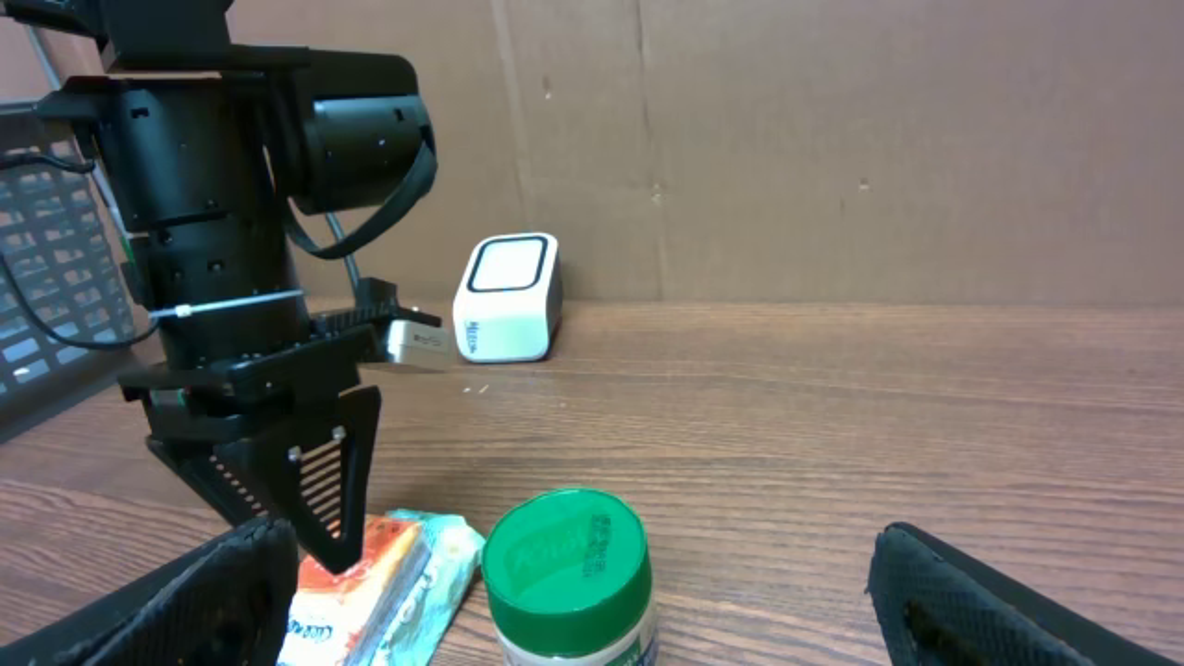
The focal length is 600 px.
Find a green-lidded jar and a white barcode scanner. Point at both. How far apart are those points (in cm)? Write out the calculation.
Green-lidded jar: at (565, 561), depth ~ 22.9 cm
White barcode scanner: at (507, 304), depth ~ 54.4 cm
Gap across the image ~ 12.8 cm
Depth gap = 54.4 - 22.9 = 31.5 cm
Distance = sqrt(gap across the image**2 + depth gap**2) = sqrt(12.8**2 + 31.5**2) = 34.0 cm
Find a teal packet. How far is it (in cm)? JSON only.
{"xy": [433, 600], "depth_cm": 29.6}
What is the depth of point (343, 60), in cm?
25.0
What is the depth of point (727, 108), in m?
0.547
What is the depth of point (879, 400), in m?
0.437
